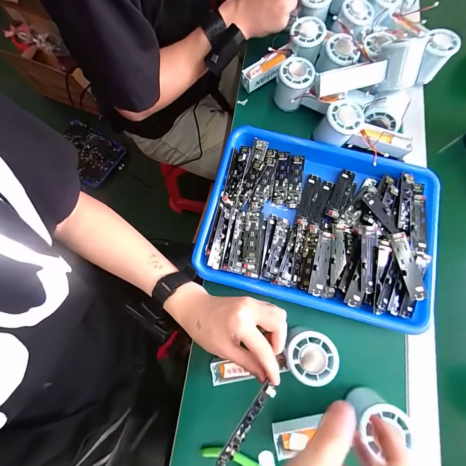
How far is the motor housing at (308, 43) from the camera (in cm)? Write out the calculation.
Endpoints: (314, 16), (298, 56)
Actual size: about 7.3 cm
Apparent size = sqrt((314 - 298)^2 + (56 - 16)^2) = 43 px
Focal length: about 230 px
Distance = focal length * actual size / apparent size = 230 * 7.3 / 43 = 39.0 cm
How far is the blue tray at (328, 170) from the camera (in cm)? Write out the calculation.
Endpoints: (209, 199), (435, 256)
Actual size: about 35.1 cm
Apparent size = sqrt((435 - 209)^2 + (256 - 199)^2) = 233 px
Distance = focal length * actual size / apparent size = 230 * 35.1 / 233 = 34.6 cm
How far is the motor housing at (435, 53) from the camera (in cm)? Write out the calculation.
Endpoints: (440, 28), (425, 84)
Actual size: about 10.1 cm
Apparent size = sqrt((440 - 425)^2 + (84 - 28)^2) = 58 px
Distance = focal length * actual size / apparent size = 230 * 10.1 / 58 = 40.1 cm
